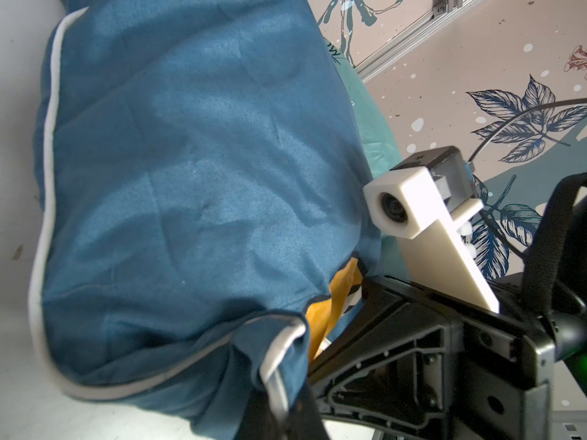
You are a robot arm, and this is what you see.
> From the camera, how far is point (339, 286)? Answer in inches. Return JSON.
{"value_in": 6.2}
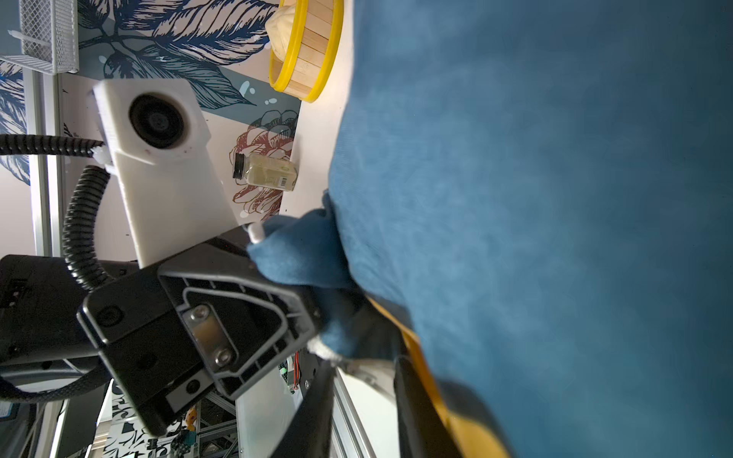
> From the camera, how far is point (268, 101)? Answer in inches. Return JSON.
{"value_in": 21.1}
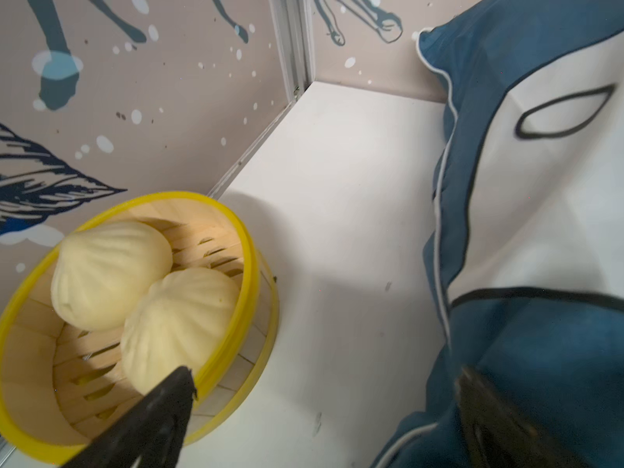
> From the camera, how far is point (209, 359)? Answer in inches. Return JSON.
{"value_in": 5.7}
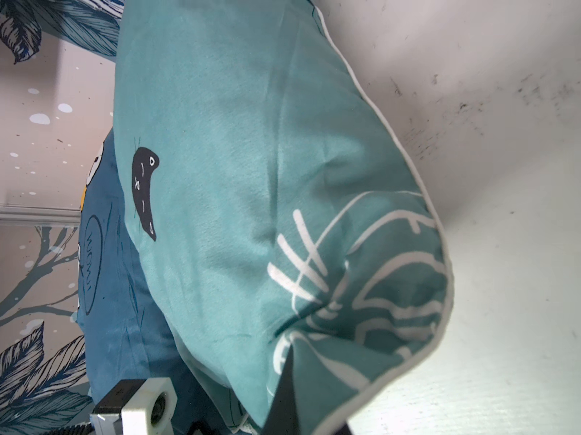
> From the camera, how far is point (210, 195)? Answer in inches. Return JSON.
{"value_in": 5.6}
